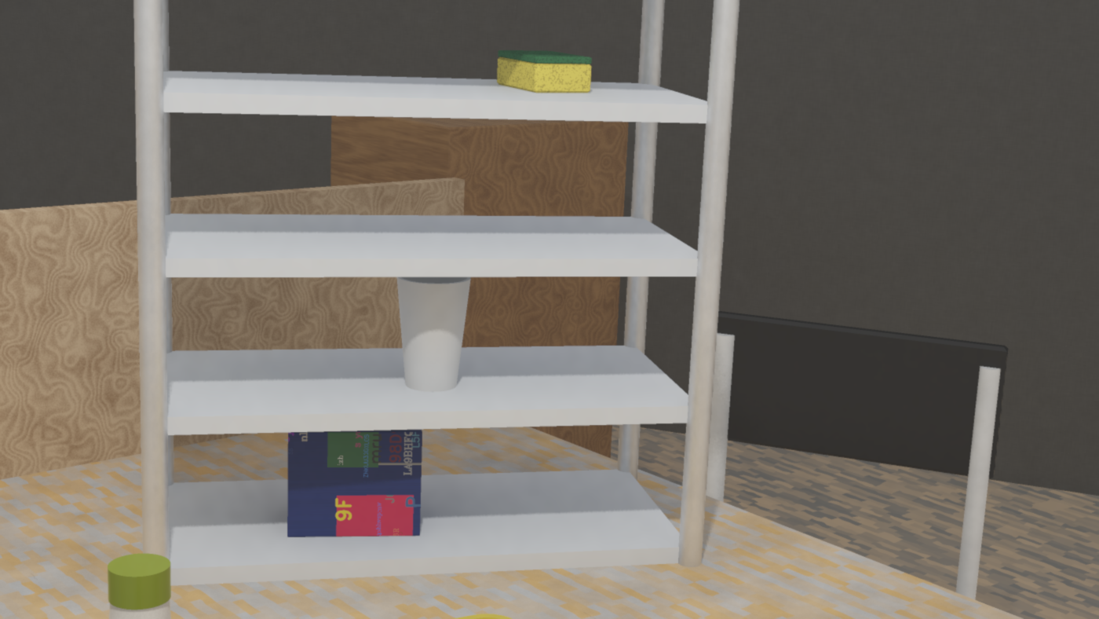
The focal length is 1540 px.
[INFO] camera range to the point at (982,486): 2.18 meters.
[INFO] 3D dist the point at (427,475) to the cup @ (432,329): 0.25 meters.
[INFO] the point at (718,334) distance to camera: 2.28 meters.
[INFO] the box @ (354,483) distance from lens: 1.38 meters.
